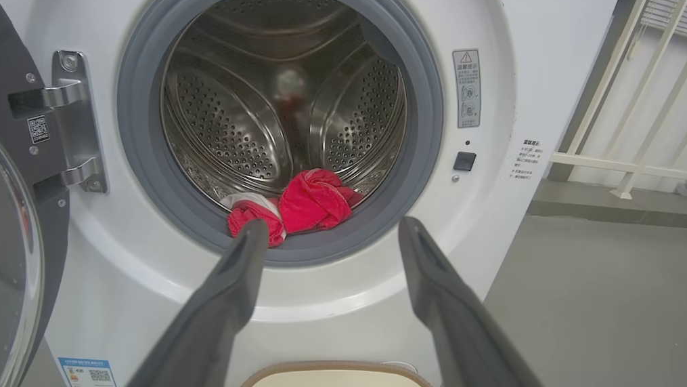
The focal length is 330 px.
Measured from the camera, the white railing at x=663, y=168 is 1347 millimetres away.
Judging by eye, pixel x=492, y=159 is 379 millimetres from the camera.
The depth of the white washing machine at x=528, y=38 is 310 millimetres.
Of pixel x=604, y=274 and pixel x=179, y=196, the more distant from the viewpoint is pixel x=604, y=274.
